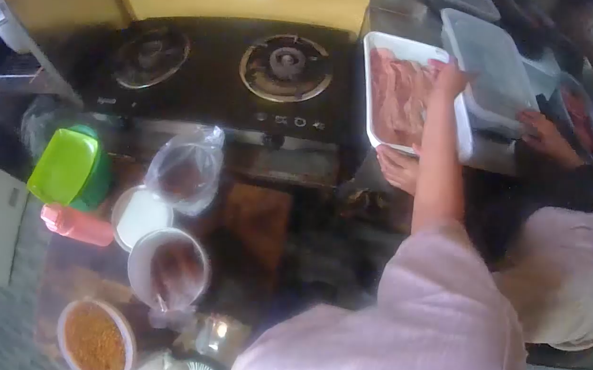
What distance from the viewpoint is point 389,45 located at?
58.8 centimetres

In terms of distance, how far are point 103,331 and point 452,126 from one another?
65.7 cm

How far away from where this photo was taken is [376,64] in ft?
2.019

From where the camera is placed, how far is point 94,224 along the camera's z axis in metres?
0.573

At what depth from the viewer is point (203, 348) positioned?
0.535m

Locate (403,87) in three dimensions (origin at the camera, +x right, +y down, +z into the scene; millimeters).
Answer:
(240, -212, 588)

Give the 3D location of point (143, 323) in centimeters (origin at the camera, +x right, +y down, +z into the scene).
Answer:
(-34.2, 32.3, 54.5)

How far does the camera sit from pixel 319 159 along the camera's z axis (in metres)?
0.702

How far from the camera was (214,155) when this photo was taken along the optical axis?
56.7cm

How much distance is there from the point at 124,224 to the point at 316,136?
526mm

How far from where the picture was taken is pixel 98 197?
0.589 metres

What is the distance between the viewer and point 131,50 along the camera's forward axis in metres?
0.696

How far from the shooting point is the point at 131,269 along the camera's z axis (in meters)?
0.502

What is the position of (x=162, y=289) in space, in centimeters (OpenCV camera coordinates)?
(-26.2, 21.1, 51.1)
